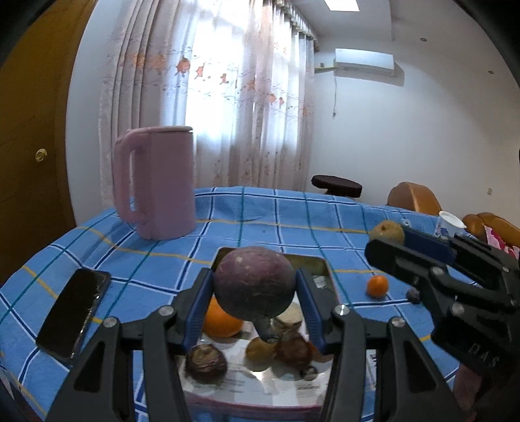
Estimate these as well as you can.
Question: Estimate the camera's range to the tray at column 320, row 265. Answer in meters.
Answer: 0.257 meters

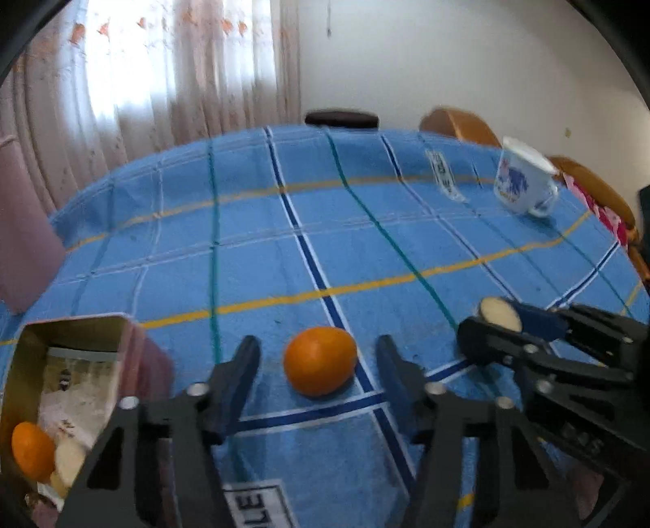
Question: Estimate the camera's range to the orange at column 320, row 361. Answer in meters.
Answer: 0.110 meters

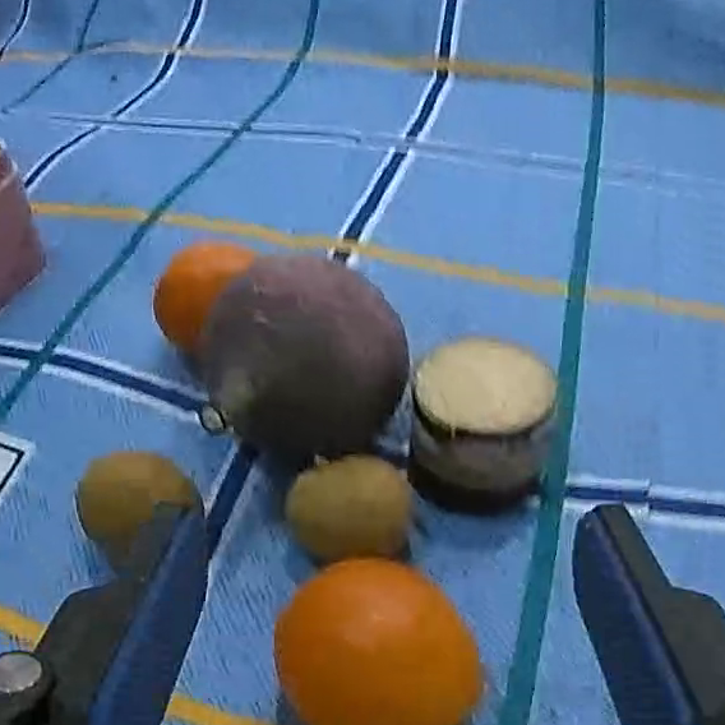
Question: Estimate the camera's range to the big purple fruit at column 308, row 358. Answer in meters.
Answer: 0.169 meters

